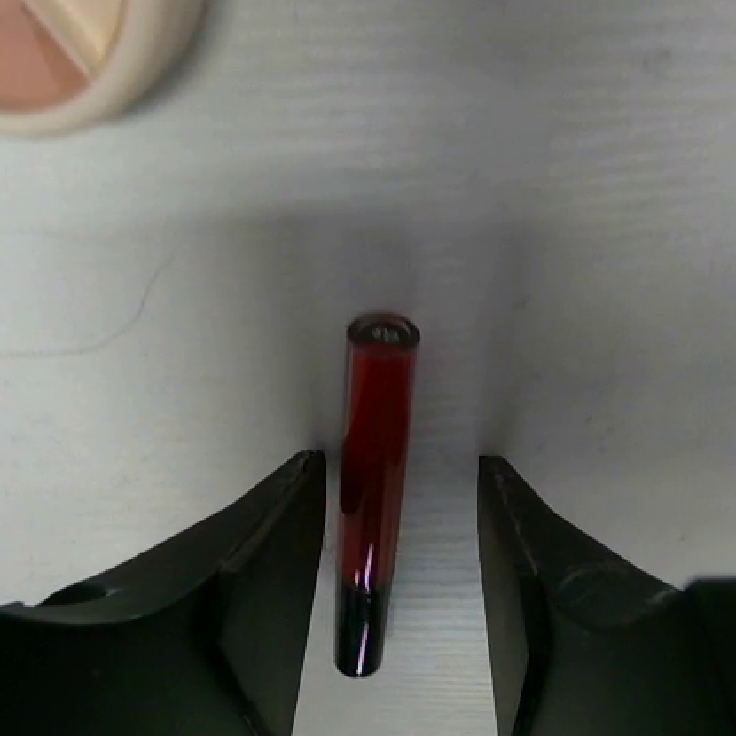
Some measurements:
the way the round beige compact has to move sideways to be horizontally centred in the shot: right.
the red-and-black tube is the destination; in depth from the camera, the round beige compact goes farther
Relative to the red-and-black tube, the round beige compact is on the left in the image.
In this shot, the vertical image direction of the red-and-black tube with respect to the round beige compact is down.
